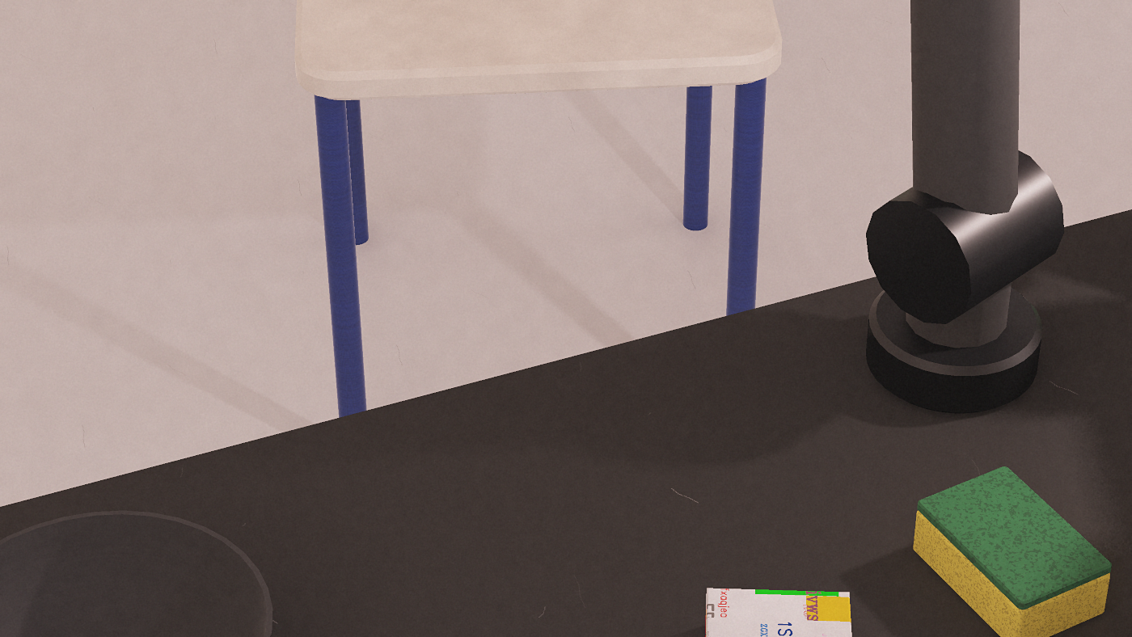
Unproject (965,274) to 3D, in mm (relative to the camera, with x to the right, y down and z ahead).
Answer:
(222, -25, 1425)

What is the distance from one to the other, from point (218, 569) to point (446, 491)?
0.164 metres

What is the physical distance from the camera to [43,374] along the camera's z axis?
266.7 cm

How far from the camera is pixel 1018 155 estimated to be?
4.818 feet

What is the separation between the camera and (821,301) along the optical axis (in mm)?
1581

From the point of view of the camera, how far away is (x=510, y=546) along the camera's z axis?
1405mm

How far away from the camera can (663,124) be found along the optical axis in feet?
9.972

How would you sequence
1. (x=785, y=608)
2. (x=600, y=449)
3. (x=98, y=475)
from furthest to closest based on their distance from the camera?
1. (x=98, y=475)
2. (x=600, y=449)
3. (x=785, y=608)

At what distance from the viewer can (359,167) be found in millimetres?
2790

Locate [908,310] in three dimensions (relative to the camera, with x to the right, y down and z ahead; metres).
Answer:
(0.197, -0.005, 1.474)

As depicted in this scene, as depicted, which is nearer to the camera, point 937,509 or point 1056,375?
point 937,509

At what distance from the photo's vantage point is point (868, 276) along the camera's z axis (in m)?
2.797

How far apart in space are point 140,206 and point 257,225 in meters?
0.142

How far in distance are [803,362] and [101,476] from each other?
3.866ft

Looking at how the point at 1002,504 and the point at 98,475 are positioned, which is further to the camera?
the point at 98,475

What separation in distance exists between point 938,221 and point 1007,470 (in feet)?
0.468

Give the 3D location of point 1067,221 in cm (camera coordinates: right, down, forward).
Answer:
(56.3, -10.9, 287.7)

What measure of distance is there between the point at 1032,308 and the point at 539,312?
49.93 inches

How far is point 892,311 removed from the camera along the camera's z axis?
4.969 ft

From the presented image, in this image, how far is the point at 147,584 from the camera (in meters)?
1.345

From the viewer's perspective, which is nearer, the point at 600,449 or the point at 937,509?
the point at 937,509

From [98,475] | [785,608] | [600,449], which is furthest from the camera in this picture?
[98,475]

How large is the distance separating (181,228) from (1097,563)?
170.8 cm
